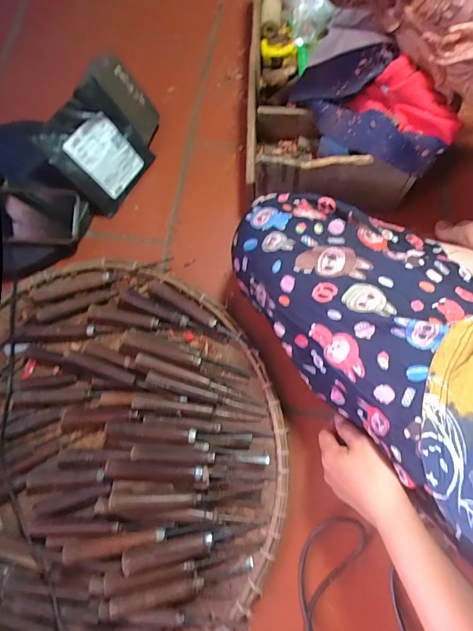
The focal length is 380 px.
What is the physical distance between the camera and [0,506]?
498mm

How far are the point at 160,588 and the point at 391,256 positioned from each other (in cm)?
44.6

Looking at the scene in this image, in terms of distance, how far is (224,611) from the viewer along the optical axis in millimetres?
443

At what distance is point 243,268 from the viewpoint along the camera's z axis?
17.27 inches

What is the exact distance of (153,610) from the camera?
43.4 cm

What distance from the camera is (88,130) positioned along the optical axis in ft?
1.77

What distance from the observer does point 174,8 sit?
72.6 cm

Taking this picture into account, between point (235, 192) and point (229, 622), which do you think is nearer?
point (229, 622)

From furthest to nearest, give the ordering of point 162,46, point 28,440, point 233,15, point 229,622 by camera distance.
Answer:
point 162,46
point 233,15
point 28,440
point 229,622

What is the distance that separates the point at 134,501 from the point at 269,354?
24.5 cm

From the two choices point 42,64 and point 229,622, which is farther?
point 42,64

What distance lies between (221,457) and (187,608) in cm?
17.2

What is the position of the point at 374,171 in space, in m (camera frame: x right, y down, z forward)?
(0.174, -0.182, 0.483)

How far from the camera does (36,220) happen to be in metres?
0.58

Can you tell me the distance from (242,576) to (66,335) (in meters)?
0.39

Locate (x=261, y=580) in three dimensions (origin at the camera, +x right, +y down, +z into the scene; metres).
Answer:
(0.028, 0.304, 0.438)

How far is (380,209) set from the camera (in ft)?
1.84

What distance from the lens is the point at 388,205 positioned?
21.64 inches

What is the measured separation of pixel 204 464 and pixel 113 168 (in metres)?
0.44

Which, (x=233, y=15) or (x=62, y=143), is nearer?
(x=62, y=143)

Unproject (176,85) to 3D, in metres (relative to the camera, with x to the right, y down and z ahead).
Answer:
(-0.136, -0.521, 0.866)

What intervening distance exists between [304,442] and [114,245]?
399 mm

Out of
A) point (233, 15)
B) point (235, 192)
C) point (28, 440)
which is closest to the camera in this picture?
point (28, 440)
